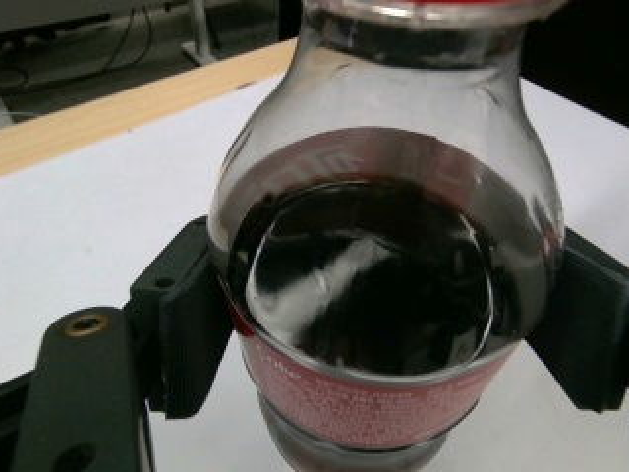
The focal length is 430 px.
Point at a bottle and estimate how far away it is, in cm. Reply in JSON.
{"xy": [384, 221], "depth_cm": 6.5}
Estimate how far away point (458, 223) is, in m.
0.065
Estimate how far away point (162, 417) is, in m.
0.214
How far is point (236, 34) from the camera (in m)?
1.744
